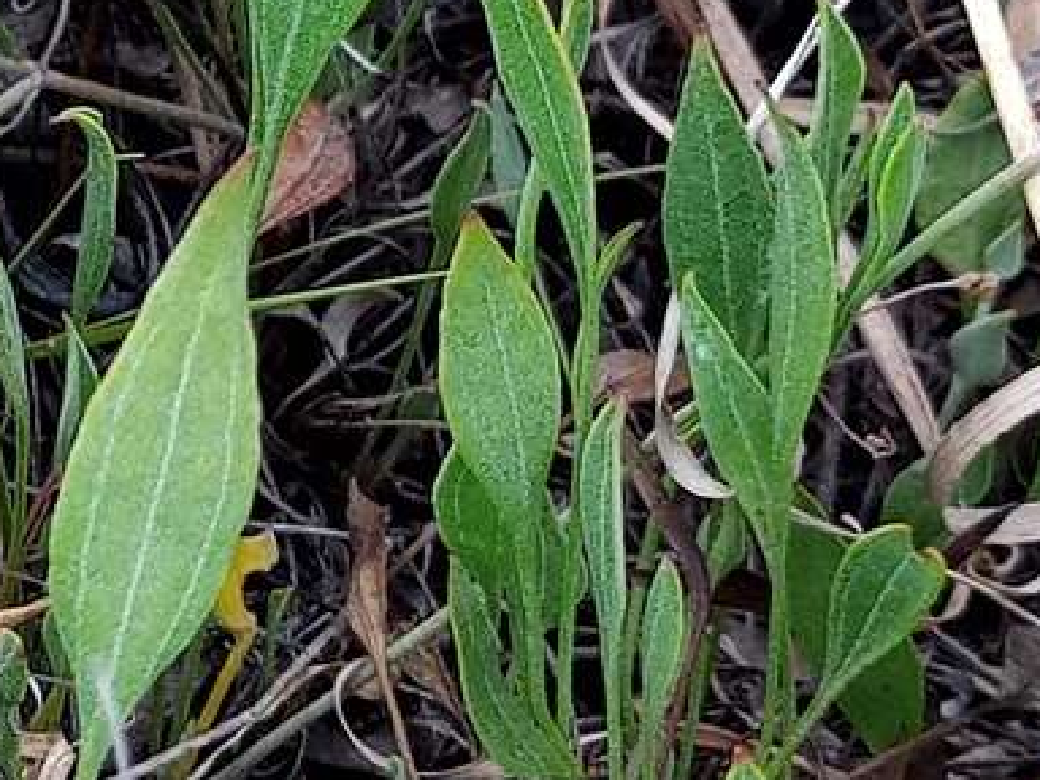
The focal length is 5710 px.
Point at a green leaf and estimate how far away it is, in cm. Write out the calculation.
Location: (163, 464)
Endpoints: (96, 719), (239, 163)
Apparent size = sqrt((239 - 96)**2 + (719 - 163)**2) = 574 px
Actual size ~ 7.0 cm
Depth = focal length * actual size / apparent size = 5710 * 7.0 / 574 = 69.6 cm
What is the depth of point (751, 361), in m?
0.742
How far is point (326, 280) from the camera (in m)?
0.805
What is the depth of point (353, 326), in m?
0.800
